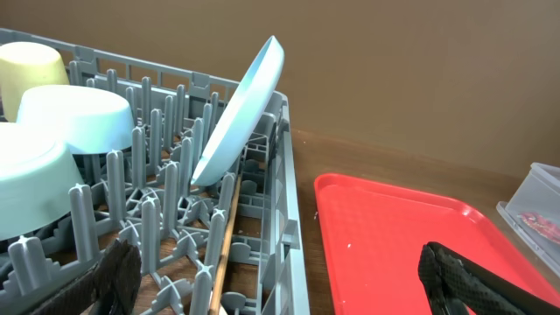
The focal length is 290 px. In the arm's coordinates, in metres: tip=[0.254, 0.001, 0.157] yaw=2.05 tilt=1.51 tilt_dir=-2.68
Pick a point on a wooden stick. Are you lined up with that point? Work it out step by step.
Wooden stick: pixel (220, 271)
Spot straight below the gripper: below the image
Gap right in the image ≈ -0.017 m
Gap up in the image ≈ 0.088 m
Image right, in the arm's axes = (cos(yaw), sin(yaw)) = (cos(2.05), sin(2.05)) = (-0.461, 0.887)
Image up, in the arm's axes = (-sin(yaw), cos(yaw)) = (-0.887, -0.461)
Move = gap right * image right + gap up * image up = -0.017 * (-0.461, 0.887) + 0.088 * (-0.887, -0.461) = (-0.070, -0.056) m
Goal = tip + move = (0.254, 0.001) + (-0.070, -0.056) = (0.184, -0.055) m
Length of the move = sqrt((-0.070)^2 + (-0.056)^2) = 0.090 m
Lined up (within 0.02 m)? 0.090 >= 0.02, so no
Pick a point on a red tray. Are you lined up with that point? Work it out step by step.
Red tray: pixel (381, 219)
Spot straight below the gripper: below the image
Gap right in the image ≈ 0.192 m
Gap up in the image ≈ 0.248 m
Image right, in the arm's axes = (cos(yaw), sin(yaw)) = (cos(2.05), sin(2.05)) = (-0.461, 0.887)
Image up, in the arm's axes = (-sin(yaw), cos(yaw)) = (-0.887, -0.461)
Move = gap right * image right + gap up * image up = 0.192 * (-0.461, 0.887) + 0.248 * (-0.887, -0.461) = (-0.308, 0.056) m
Goal = tip + move = (0.254, 0.001) + (-0.308, 0.056) = (-0.054, 0.057) m
Length of the move = sqrt((-0.308)^2 + 0.056^2) = 0.313 m
Lined up (within 0.02 m)? 0.313 >= 0.02, so no
